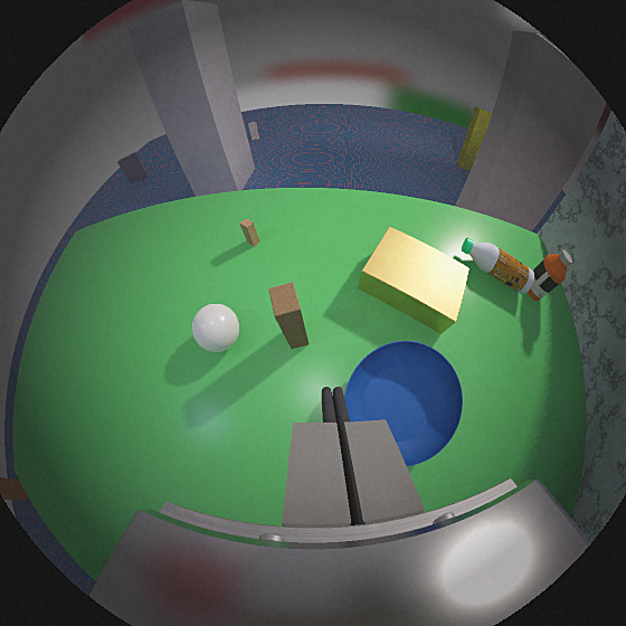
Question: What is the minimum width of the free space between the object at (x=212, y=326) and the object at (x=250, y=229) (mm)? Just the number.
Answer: 139

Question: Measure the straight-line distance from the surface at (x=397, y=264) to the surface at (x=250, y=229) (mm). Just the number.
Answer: 243

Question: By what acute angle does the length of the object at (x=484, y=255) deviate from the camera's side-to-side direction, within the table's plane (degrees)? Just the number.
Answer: 29

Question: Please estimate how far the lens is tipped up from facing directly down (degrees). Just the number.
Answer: 25

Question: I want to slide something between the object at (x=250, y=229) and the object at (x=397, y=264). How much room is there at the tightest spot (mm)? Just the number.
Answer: 199

